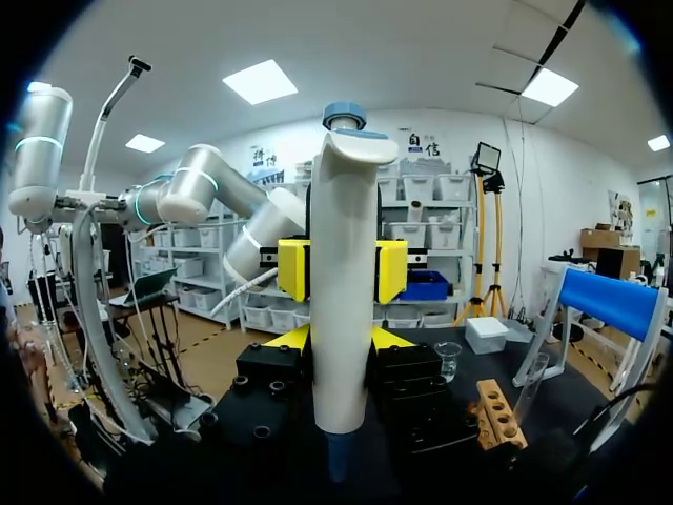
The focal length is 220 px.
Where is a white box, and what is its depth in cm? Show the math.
Position in the image: (412, 231)
Endpoints: (392, 235), (425, 235)
Size in pixels = 425 - 392 = 33 px
Real size ≈ 27.2 cm
Distance = focal length * real size / size in pixels = 220 * 27.2 / 33 = 181.3 cm
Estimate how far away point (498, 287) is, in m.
1.666
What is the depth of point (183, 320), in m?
2.309
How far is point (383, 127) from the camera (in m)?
2.318
